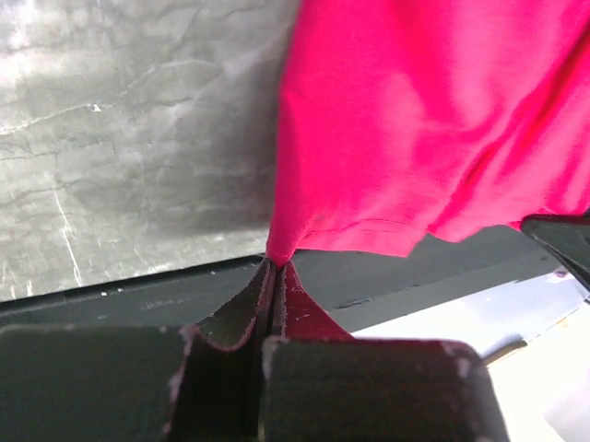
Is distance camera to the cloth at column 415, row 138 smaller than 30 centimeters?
yes
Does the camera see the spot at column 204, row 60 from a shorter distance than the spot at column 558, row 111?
yes
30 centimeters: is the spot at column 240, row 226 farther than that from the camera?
no
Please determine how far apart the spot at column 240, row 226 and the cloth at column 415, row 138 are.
approximately 8.1 centimeters
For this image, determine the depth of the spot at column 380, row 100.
approximately 12.7 centimeters
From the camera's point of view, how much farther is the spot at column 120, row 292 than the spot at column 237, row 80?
approximately 5.1 centimeters
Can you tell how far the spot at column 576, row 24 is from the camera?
approximately 12.9 centimeters
